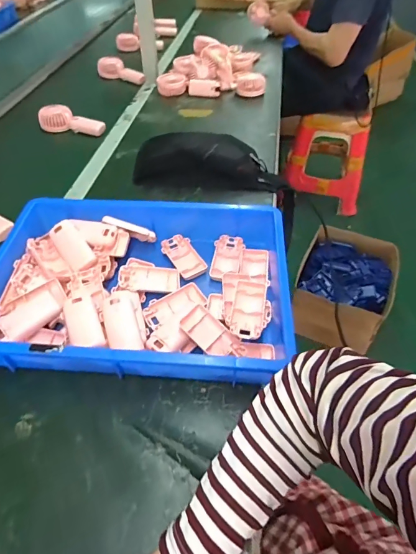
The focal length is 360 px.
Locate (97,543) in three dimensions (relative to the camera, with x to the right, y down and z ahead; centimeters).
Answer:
(-11.3, 27.1, 39.1)

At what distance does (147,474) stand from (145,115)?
0.87 meters

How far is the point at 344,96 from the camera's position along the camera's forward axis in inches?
58.92

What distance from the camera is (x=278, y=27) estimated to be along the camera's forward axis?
135.8 cm

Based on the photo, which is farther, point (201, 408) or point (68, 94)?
point (68, 94)

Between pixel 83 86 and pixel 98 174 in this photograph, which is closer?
pixel 98 174

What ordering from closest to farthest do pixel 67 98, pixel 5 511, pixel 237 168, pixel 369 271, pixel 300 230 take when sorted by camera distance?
pixel 5 511 < pixel 237 168 < pixel 67 98 < pixel 369 271 < pixel 300 230

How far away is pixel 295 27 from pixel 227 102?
577 millimetres

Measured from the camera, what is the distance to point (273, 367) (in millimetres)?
430

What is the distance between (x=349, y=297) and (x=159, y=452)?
0.91 meters

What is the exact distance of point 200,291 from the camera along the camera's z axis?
22.42 inches

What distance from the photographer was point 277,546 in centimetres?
47.7

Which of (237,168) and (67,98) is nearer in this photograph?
(237,168)

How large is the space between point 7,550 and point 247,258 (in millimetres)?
473

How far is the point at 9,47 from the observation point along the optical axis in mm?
1641

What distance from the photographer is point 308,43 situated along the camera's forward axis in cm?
127.6

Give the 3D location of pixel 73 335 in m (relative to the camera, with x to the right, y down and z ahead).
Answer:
(-0.183, 0.078, 0.495)

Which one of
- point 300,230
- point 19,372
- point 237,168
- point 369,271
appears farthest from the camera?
point 300,230

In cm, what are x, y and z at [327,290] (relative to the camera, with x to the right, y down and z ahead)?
(38.9, 4.1, 120.0)

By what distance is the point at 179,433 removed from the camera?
455 millimetres

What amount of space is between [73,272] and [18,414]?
0.21m

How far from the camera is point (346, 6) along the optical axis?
1132 millimetres

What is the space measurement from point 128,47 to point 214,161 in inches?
35.37
